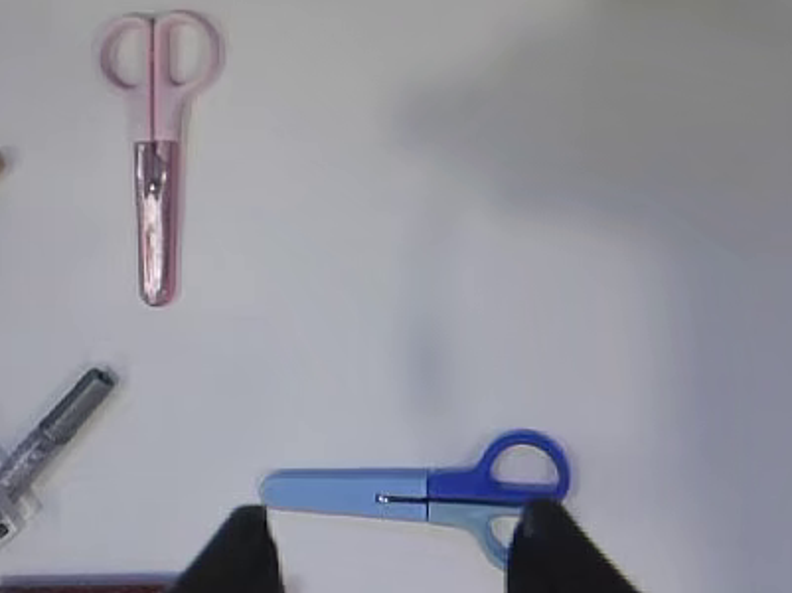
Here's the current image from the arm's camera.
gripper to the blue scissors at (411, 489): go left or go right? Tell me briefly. Right, that's it.
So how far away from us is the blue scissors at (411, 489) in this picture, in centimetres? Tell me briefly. It's roughly 38.2 cm from the lens.
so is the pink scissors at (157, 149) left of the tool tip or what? yes
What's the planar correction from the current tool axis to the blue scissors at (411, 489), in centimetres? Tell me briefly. It's 1.4 cm to the right and 14.4 cm down.
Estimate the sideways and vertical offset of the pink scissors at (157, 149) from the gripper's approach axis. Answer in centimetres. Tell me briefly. Go 9.1 cm to the left and 2.9 cm down.
